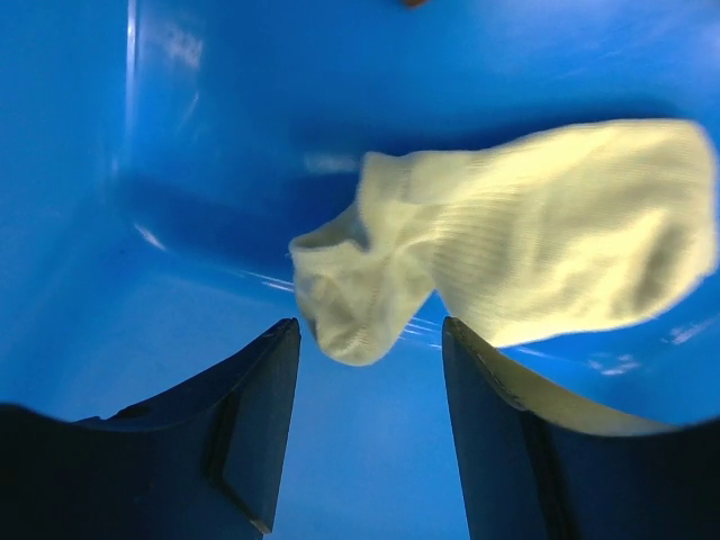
- Give the depth of pixel (224,62) relative to the camera.
a) 11.6 centimeters b) 18.8 centimeters
- a
- Give the depth of pixel (609,231) relative to the camera.
a) 6.5 centimeters b) 13.2 centimeters c) 54.3 centimeters d) 26.7 centimeters
- b
- Give the depth of pixel (385,305) relative to the camera.
a) 3.3 centimeters b) 1.5 centimeters c) 7.1 centimeters d) 15.4 centimeters
- d
- Give the depth of pixel (338,304) relative to the camera.
a) 5.1 centimeters b) 7.3 centimeters c) 15.4 centimeters d) 10.6 centimeters
- c
- Give the depth of pixel (360,295) relative to the camera.
a) 15.3 centimeters b) 24.9 centimeters c) 40.5 centimeters d) 65.8 centimeters
- a
- Give the depth of pixel (241,200) relative to the camera.
a) 15.0 centimeters b) 5.3 centimeters c) 8.9 centimeters d) 25.2 centimeters
- a
- how far pixel (338,304) from pixel (241,200)
a) 4.9 centimeters b) 6.9 centimeters
- a
